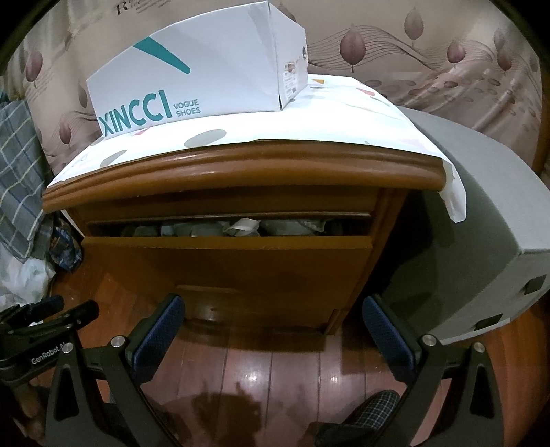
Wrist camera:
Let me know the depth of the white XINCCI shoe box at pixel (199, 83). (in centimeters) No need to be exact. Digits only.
16

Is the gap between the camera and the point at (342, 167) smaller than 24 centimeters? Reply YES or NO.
YES.

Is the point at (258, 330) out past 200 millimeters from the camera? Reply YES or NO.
YES.

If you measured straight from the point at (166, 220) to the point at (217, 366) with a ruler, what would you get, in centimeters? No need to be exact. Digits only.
42

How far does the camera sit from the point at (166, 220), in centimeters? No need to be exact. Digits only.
21

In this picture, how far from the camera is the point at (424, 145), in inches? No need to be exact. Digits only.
5

